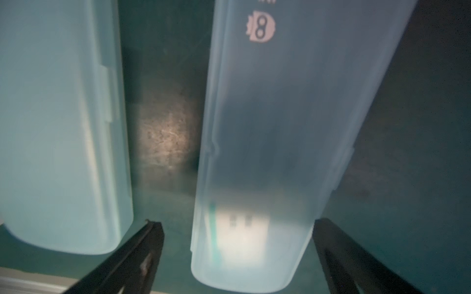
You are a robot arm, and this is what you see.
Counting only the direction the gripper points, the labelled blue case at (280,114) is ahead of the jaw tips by 1 in.
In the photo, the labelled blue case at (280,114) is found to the right of the gripper.
